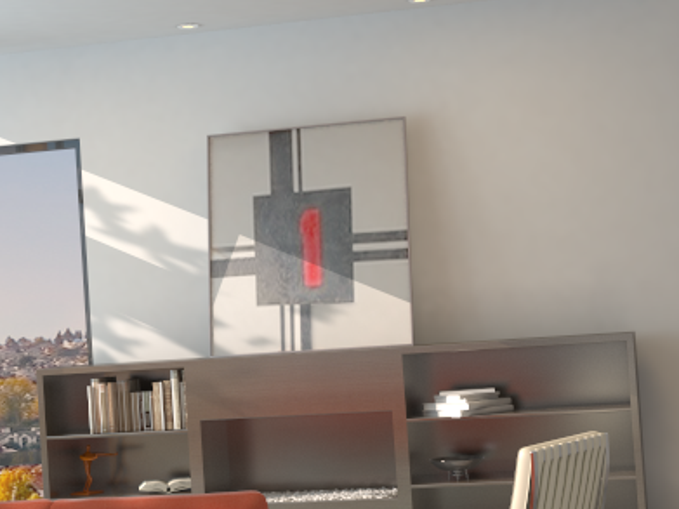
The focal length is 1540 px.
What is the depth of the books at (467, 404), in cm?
854.1
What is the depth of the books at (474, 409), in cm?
854.0
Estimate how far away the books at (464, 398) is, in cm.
854.2
